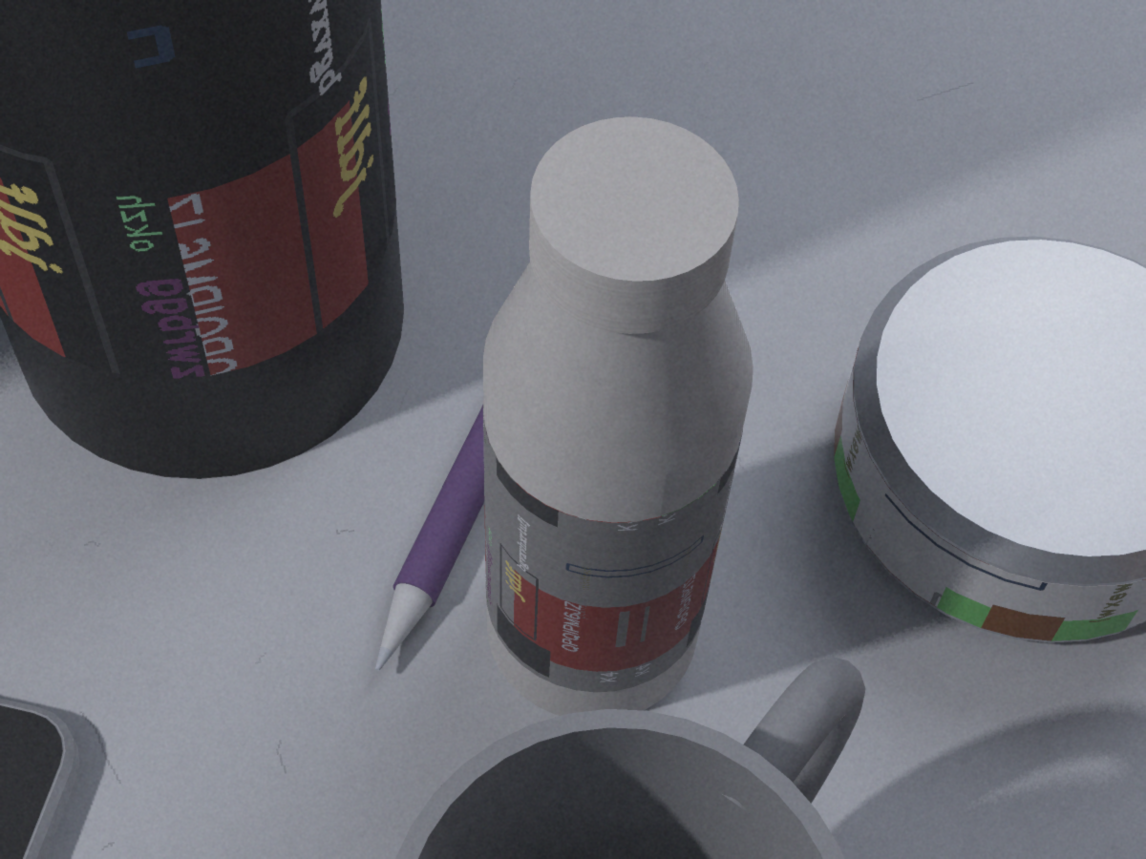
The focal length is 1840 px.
If I'm looking through this camera, how far away is the bottle at (612, 418) (cm)? Return JSON. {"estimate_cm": 28.2}
Depth to the spot at (745, 298), please. Give it in cm. Return JSON. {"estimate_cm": 43.0}
Which has the larger distance to the camera, the spot at (340, 208) or the spot at (480, 805)? Return JSON. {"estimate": "spot at (340, 208)"}
What's the depth to the spot at (276, 459) (cm)? Return JSON. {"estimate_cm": 40.1}
Of the spot at (575, 581) and the spot at (879, 362), which has the smaller depth? Return JSON. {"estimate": "spot at (575, 581)"}
What's the z-distance of the spot at (407, 612) from the camera (cm)? Return JSON. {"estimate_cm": 37.7}
